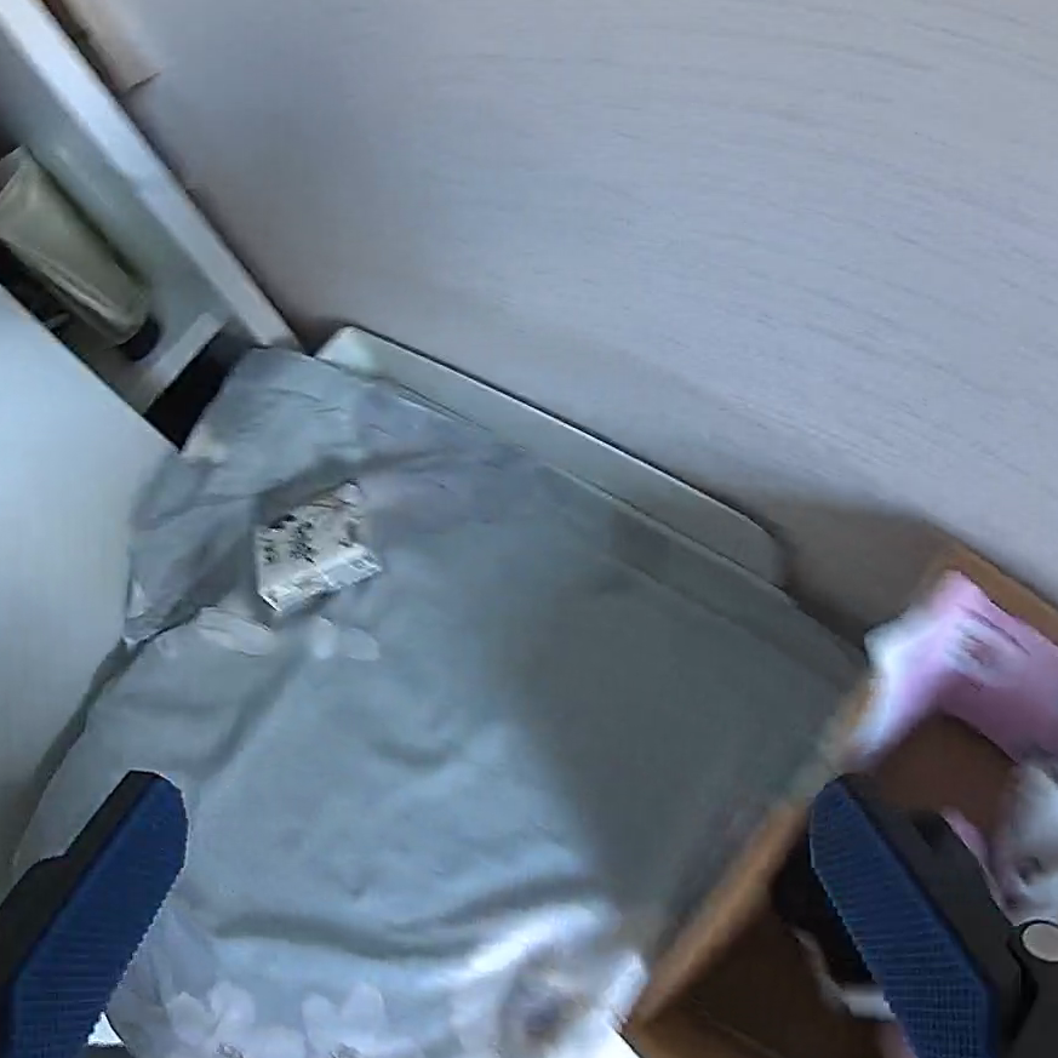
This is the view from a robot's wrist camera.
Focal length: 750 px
Of the cardboard box near 735,1019 and the small white packet near 316,549, the more remote from the camera is the small white packet.
